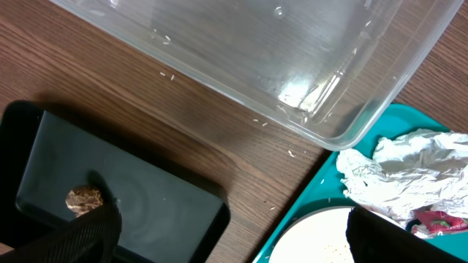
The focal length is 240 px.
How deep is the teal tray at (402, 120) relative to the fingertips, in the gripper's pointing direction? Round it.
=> Something like 0.17 meters.
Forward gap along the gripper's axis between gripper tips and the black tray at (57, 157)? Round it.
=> 0.18 meters more.
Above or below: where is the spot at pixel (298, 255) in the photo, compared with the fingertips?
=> In the photo, the spot at pixel (298, 255) is below the fingertips.
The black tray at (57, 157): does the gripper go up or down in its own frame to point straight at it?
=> It's down in the gripper's frame.
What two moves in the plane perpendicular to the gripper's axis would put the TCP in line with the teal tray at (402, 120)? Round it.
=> Move 0.19 meters to the right and 0.03 meters down.
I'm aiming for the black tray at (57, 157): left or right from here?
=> Left, no doubt.
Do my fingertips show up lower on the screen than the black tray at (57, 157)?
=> Yes.
